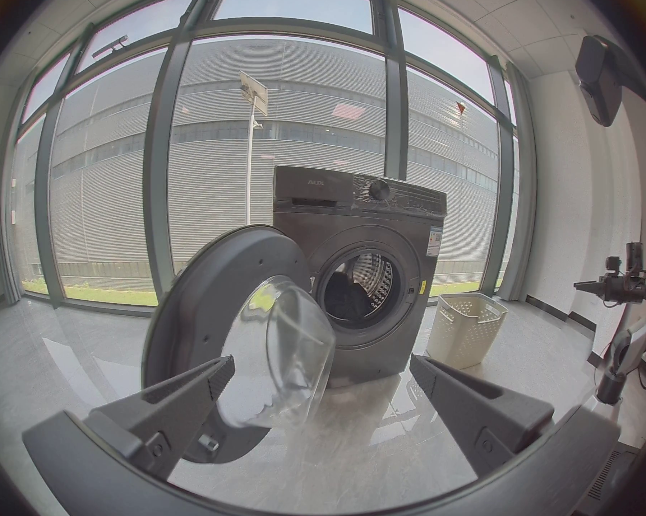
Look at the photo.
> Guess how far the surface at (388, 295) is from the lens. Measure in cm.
67.0 centimeters
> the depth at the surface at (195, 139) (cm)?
85.1 centimeters
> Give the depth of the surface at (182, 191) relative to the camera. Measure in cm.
91.3 centimeters
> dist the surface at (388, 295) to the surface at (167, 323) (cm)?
66.5 centimeters
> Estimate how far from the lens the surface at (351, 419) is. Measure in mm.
549 millimeters
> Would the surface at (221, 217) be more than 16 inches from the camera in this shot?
yes
